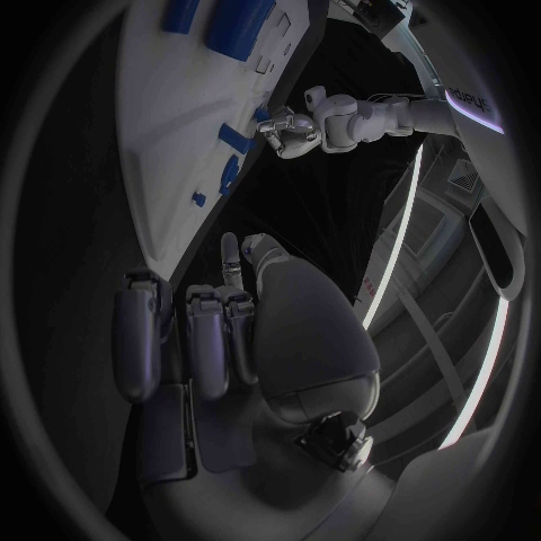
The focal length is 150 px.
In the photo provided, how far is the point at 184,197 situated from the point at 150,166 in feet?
0.265

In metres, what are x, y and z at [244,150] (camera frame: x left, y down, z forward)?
(0.024, -0.106, 0.146)

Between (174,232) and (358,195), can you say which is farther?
(358,195)

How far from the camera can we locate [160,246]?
0.130 meters

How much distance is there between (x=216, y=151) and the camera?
6.65 inches

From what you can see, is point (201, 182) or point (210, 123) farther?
point (201, 182)

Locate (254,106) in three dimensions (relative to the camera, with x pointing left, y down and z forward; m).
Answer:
(0.021, -0.223, 0.200)

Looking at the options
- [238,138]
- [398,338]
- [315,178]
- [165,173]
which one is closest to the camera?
[165,173]

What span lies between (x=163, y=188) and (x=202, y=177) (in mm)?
87

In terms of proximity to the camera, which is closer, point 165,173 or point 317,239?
point 165,173

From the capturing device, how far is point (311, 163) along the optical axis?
750 mm

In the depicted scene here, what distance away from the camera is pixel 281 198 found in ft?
2.501

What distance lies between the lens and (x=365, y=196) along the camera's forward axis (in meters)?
0.886

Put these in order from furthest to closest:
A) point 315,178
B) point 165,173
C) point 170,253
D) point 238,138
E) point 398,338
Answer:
point 398,338, point 315,178, point 170,253, point 238,138, point 165,173

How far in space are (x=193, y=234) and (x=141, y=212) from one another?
0.210m

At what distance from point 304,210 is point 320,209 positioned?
10.2 centimetres

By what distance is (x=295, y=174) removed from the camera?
0.748 metres

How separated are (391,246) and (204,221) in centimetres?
258.7

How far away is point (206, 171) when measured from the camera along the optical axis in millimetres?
176

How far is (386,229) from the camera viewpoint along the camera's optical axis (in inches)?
76.71

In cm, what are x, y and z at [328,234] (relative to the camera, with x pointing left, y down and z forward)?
(-38.5, -17.8, 88.8)

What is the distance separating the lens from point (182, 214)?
0.159m

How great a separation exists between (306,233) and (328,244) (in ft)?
0.576
